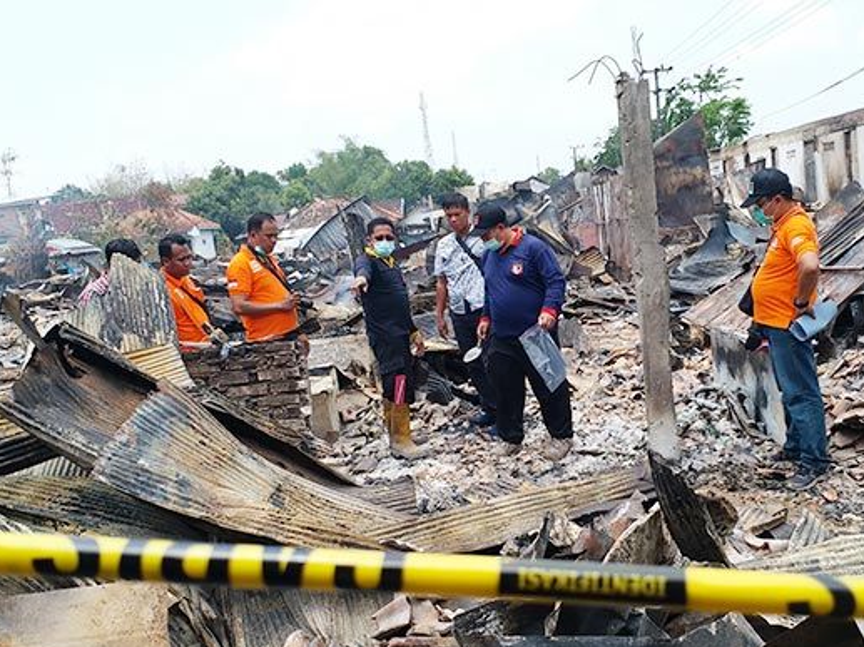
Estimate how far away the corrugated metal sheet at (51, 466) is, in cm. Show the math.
Opposite edges: (16, 472), (87, 472)
True size: about 33.9 cm
Apparent size = 87 - 16 = 71 px
Focal length: about 860 px
Distance = focal length * true size / apparent size = 860 * 33.9 / 71 = 410.6 cm
